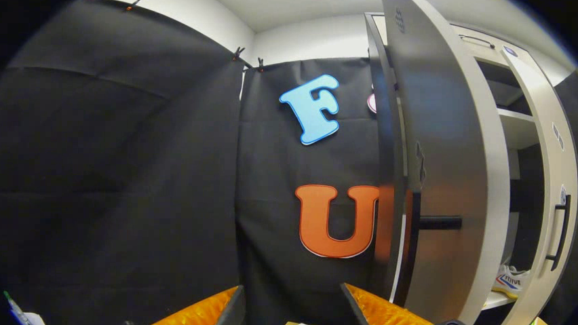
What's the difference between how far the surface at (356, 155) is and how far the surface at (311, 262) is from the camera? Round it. 11cm
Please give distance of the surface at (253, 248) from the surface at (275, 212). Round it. 18cm
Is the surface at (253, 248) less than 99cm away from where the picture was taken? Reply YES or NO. YES
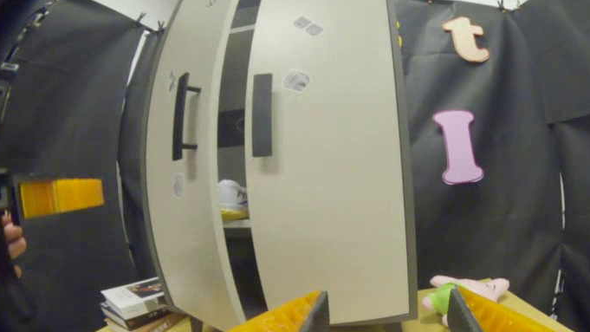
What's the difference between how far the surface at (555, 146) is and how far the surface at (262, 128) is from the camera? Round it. 31cm
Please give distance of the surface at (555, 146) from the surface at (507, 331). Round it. 112cm
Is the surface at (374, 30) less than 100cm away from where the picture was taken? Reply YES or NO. YES
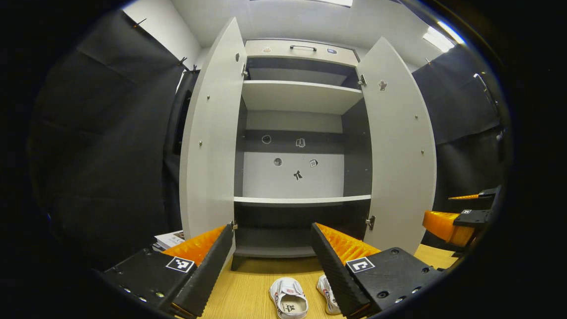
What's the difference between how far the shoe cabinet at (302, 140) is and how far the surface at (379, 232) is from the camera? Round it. 35cm
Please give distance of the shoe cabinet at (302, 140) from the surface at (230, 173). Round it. 43cm
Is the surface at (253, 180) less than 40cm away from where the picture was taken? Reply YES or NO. NO
